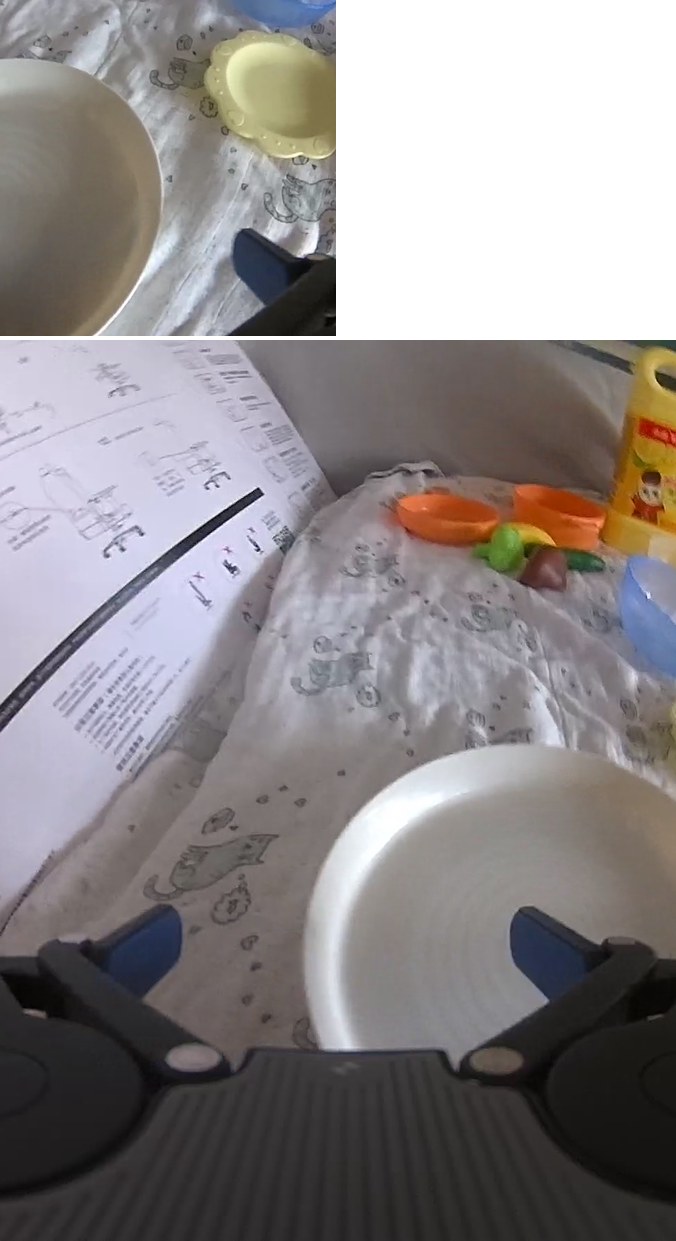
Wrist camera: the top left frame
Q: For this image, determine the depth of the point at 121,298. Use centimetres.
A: 15.7cm or so.
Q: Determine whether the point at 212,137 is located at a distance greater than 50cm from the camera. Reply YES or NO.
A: NO
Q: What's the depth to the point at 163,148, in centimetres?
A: Looks like 22.4cm.
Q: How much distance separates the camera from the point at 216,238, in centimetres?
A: Estimated at 19.5cm.
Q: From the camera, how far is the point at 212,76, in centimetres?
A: It's roughly 23.3cm from the lens.
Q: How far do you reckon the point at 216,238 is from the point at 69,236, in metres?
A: I'd say 0.069m.
